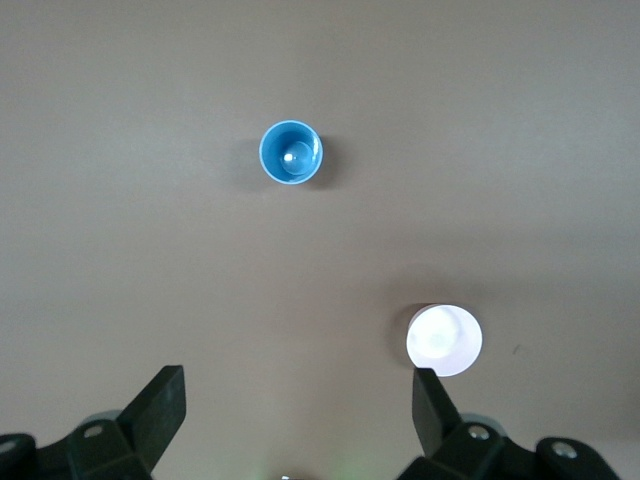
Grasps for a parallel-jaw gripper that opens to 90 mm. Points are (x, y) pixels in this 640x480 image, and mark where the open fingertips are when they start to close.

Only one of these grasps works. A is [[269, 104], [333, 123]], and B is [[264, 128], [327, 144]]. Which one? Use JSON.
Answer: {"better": "B", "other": "slips"}

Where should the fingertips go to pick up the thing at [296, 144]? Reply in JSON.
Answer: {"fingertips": [[258, 148], [323, 141]]}

